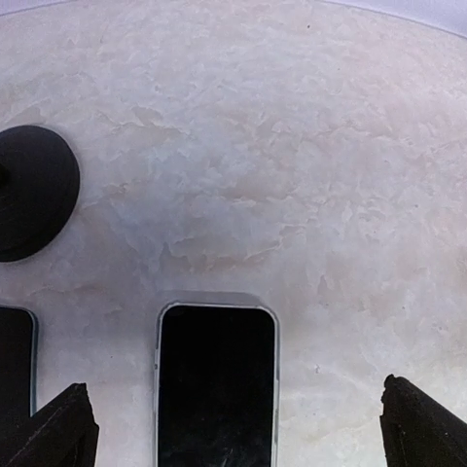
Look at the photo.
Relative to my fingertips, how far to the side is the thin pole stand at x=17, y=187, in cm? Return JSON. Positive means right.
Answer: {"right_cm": -16}
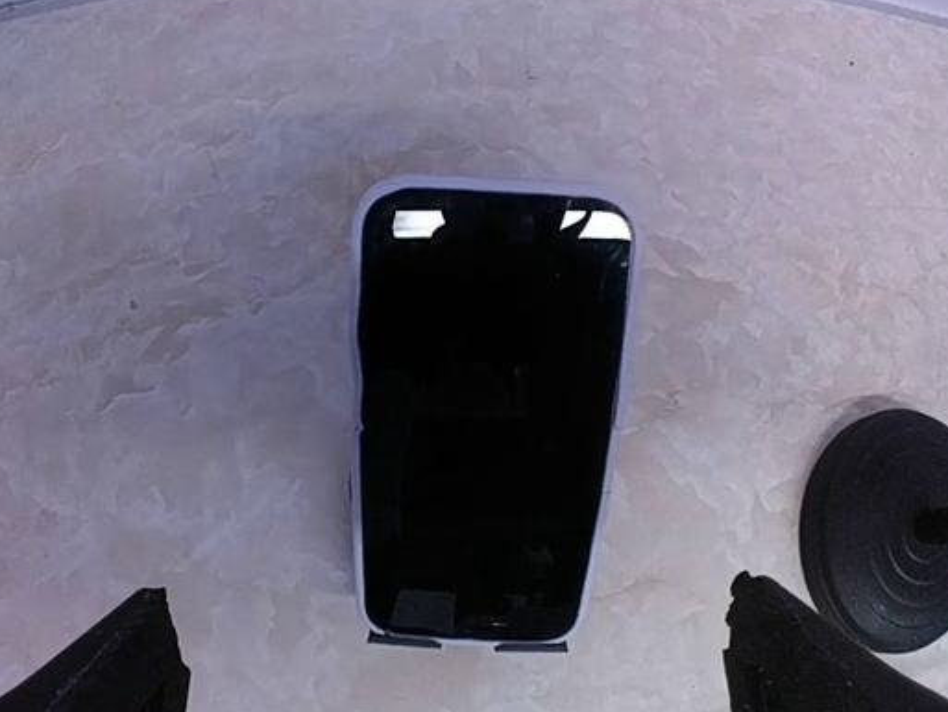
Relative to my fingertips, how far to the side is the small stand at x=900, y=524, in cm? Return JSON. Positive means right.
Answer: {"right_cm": 19}
